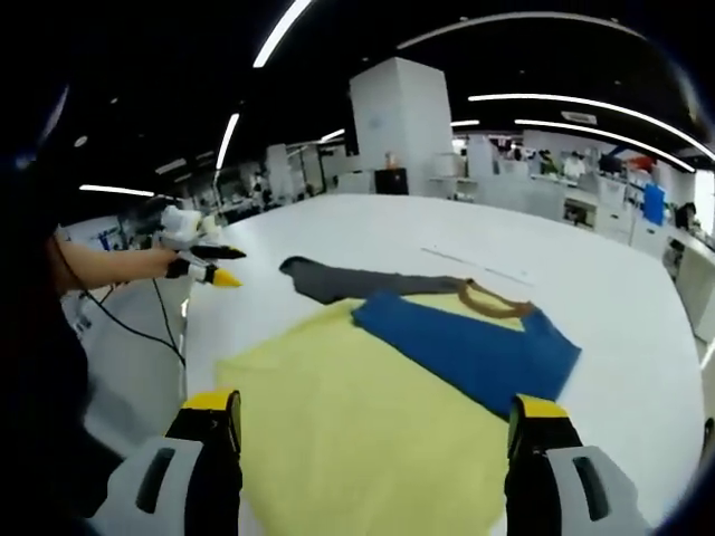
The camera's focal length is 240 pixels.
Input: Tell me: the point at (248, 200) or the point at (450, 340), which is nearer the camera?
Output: The point at (450, 340) is closer to the camera.
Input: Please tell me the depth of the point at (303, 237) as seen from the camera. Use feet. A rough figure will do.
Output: Depth: 3 feet.
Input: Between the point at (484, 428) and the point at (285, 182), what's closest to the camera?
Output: The point at (484, 428) is closer.
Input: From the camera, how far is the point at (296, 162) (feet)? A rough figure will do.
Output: Estimated at 17 feet.
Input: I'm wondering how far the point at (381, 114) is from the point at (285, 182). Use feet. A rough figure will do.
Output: 11 feet or so.
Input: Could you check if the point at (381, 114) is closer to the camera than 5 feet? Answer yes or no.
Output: no
